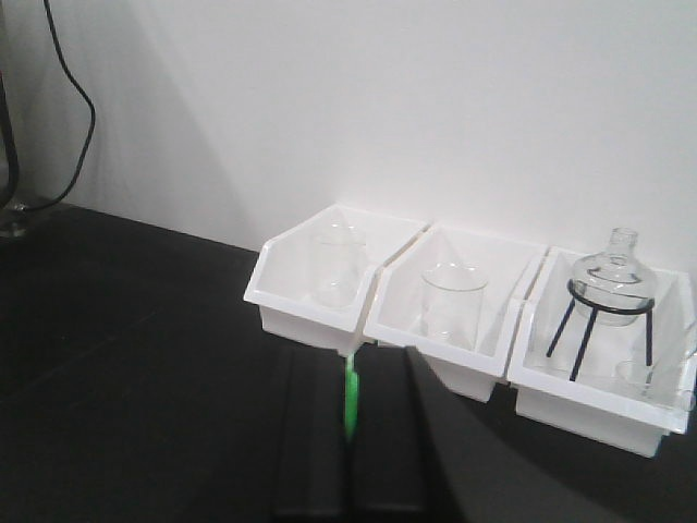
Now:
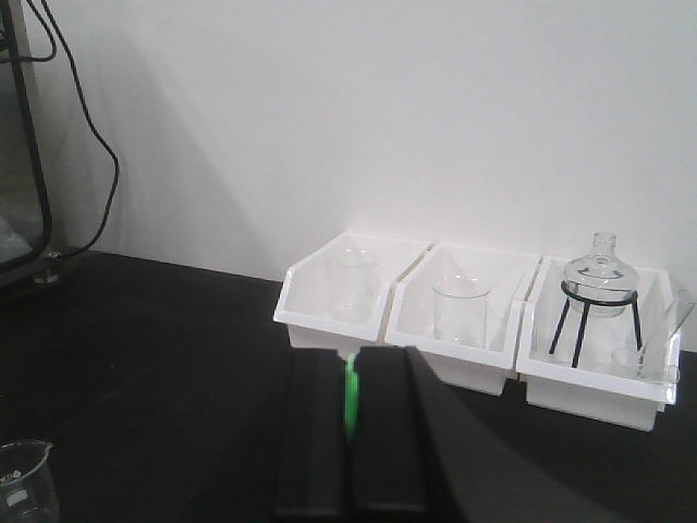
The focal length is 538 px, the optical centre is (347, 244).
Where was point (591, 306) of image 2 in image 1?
[600, 313]
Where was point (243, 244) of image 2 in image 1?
[224, 210]
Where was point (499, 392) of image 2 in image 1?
[486, 399]
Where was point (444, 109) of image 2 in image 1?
[452, 74]
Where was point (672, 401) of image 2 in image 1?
[681, 430]
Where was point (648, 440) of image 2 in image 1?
[647, 468]
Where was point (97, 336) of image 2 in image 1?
[54, 301]
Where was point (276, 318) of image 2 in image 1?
[246, 298]
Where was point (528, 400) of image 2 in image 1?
[517, 410]
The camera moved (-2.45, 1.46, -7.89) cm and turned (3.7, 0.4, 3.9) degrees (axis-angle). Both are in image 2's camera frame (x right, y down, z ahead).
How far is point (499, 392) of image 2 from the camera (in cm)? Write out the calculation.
In image 1: (486, 399)
Lens distortion: small
With the camera's turn undone = (486, 399) rotated by (-3.7, -0.4, -3.9) degrees = (496, 427)
Disparity in y = 427 - 392 = 35 px
Pixels from centre = 427 - 244 = 183 px
Depth = (focal length * move down - pixels from centre * move ahead) / disparity = (538 * 1.46 - 183 * (-7.89)) / 35 = (785.48 - (-1443.87)) / 35 = 2229.35 / 35 = 63.7 cm
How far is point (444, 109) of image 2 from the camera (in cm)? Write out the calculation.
In image 1: (452, 74)
Lens distortion: small
With the camera's turn undone = (452, 74) rotated by (-3.7, -0.4, -3.9) degrees = (436, 105)
Disparity in x = 436 - 444 = -8 px, too small to triangulate
Depth ~ 78.3 cm
